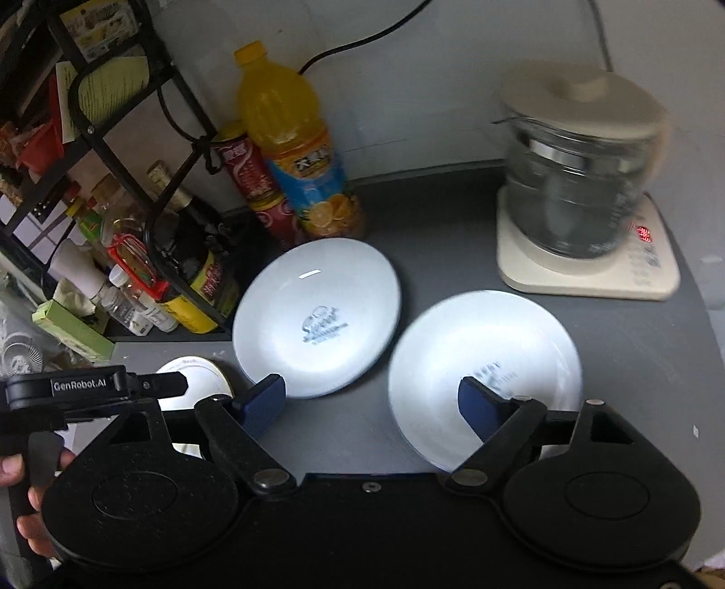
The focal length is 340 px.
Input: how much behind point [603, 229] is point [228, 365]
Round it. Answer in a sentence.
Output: Point [228, 365] is 12 cm farther back.
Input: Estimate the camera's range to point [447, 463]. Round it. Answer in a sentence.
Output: It's 26 cm away.
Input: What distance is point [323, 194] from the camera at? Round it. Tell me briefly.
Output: Around 36 cm.
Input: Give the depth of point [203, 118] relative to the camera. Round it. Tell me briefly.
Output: Depth: 35 cm.
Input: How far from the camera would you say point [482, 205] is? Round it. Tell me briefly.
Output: Looks like 40 cm.
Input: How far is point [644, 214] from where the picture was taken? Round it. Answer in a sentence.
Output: It's about 30 cm away.
